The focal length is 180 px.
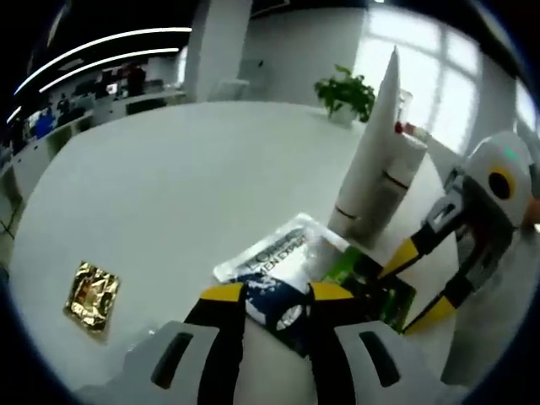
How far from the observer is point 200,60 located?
5.848 ft

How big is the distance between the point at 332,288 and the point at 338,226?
93 millimetres

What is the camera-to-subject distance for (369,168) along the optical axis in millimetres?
131

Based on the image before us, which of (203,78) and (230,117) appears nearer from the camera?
(230,117)

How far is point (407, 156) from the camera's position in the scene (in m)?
0.118

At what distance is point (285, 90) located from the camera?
8.395 ft

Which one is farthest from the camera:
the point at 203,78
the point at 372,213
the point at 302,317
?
the point at 203,78

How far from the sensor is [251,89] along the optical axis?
294.5 cm

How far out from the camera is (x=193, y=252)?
142 mm

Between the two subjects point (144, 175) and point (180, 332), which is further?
point (144, 175)

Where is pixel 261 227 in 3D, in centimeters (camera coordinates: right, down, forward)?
(-1.3, 2.6, 18.1)

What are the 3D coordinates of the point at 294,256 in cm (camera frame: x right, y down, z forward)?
(1.8, 4.8, 15.2)

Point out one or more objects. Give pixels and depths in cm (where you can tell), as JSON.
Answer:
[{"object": "pouch", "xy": [282, 253], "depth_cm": 15.4}, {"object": "tall white tube", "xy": [375, 169], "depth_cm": 13.2}, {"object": "gold sachet", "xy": [91, 294]}, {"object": "potted plant", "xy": [342, 93], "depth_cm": 74.8}]

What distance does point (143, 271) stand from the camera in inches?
4.47

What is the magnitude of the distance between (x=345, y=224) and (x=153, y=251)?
18.6cm

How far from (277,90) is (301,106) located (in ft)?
6.057

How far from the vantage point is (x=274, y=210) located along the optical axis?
20.4 cm

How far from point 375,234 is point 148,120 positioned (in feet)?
2.461
